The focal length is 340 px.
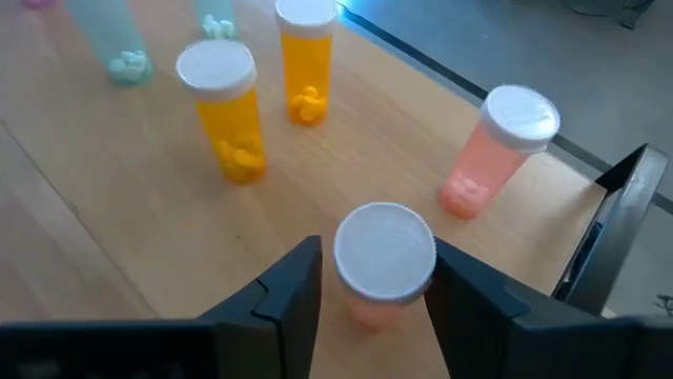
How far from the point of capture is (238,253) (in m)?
0.146

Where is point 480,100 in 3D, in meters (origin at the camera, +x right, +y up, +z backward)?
(0.665, 0.434, -1.654)

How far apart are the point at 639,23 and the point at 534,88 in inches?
45.84

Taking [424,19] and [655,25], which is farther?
[655,25]

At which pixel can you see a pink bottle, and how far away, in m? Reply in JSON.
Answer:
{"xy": [383, 256], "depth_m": 0.087}

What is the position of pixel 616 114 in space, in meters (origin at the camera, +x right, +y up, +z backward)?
(1.399, 0.386, -1.727)

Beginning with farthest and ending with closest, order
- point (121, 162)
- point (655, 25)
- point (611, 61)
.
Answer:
point (655, 25) > point (611, 61) > point (121, 162)

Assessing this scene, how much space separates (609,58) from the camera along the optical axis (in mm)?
1970

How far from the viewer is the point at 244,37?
0.714ft

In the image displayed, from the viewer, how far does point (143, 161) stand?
0.166 metres

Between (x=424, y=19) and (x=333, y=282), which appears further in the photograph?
(x=424, y=19)

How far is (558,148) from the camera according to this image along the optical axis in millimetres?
1559

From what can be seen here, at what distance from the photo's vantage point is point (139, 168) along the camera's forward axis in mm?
164

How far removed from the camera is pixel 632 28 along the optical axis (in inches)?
84.58

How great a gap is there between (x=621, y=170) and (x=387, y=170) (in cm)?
11.9

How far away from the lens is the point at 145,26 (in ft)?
0.695

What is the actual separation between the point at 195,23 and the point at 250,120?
0.422 ft

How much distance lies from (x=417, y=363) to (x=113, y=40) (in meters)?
0.210

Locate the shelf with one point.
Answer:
(95, 247)
